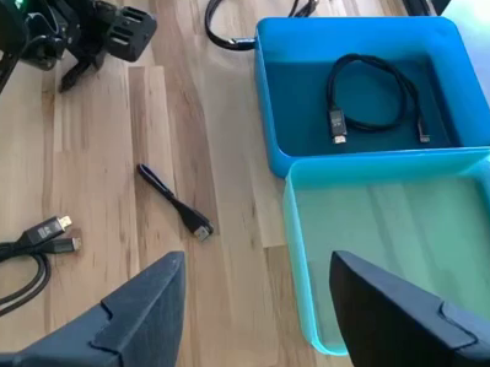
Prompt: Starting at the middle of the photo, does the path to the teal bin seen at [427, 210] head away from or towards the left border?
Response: away from

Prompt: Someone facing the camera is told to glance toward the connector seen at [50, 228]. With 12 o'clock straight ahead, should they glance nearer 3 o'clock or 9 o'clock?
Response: 3 o'clock

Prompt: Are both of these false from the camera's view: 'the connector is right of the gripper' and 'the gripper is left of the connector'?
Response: yes

